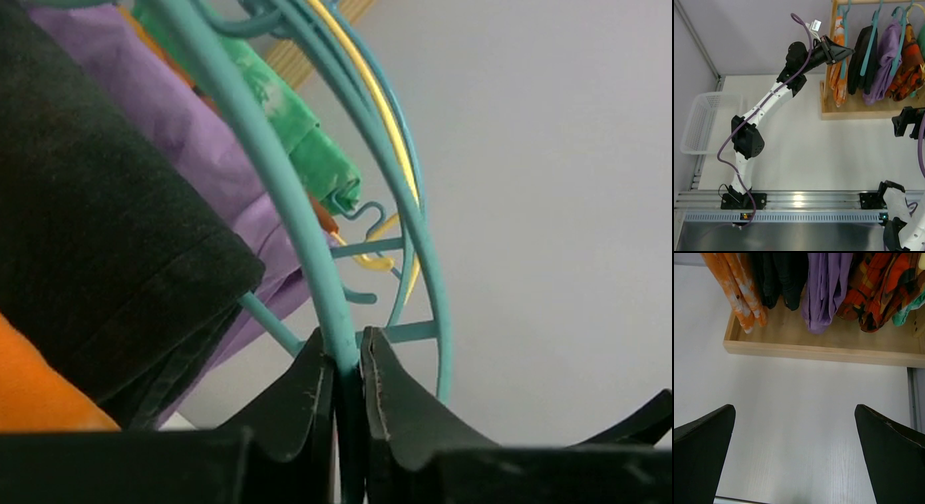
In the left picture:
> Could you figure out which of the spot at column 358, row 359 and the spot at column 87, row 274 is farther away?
spot at column 87, row 274
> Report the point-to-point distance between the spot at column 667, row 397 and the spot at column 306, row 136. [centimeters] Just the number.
35.0
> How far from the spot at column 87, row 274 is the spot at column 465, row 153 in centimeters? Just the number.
46.0
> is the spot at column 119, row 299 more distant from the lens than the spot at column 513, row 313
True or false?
false
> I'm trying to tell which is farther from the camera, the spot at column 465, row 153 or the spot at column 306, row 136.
spot at column 465, row 153
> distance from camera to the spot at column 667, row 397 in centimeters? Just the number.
38.0
